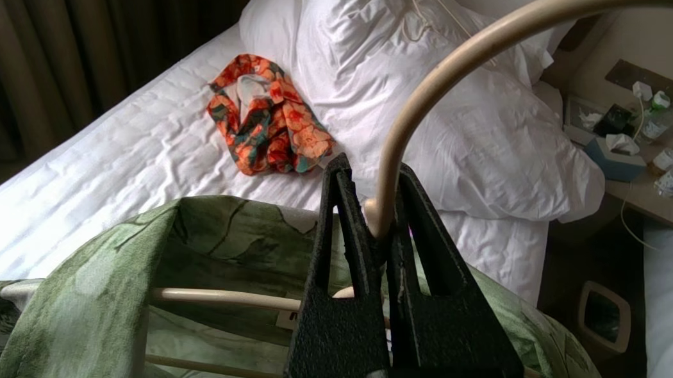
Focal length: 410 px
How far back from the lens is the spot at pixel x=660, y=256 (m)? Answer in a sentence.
It's about 1.40 meters away.
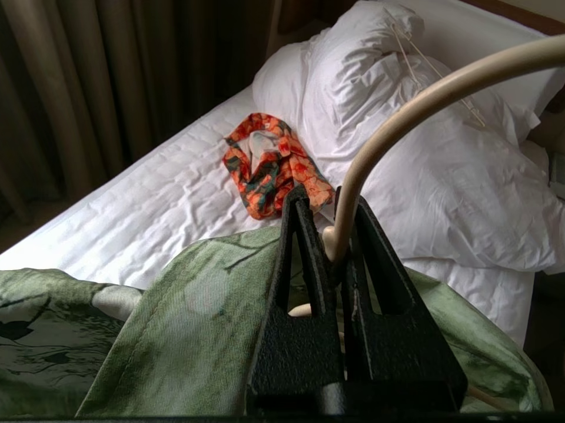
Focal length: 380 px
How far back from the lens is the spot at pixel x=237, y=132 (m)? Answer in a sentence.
It's about 1.25 meters away.
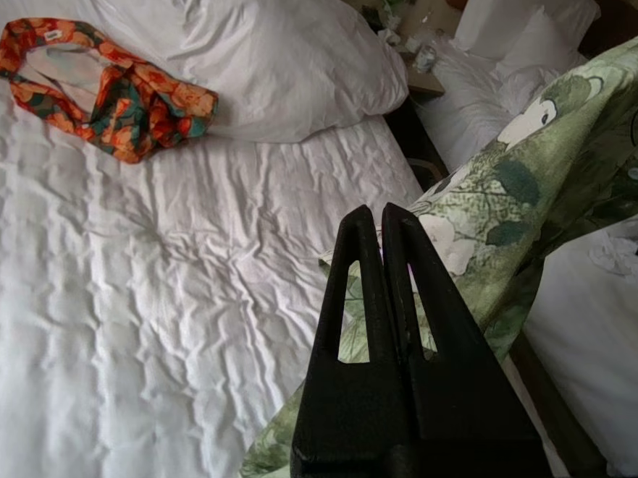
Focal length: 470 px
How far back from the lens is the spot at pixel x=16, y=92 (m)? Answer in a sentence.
It's about 0.94 meters away.
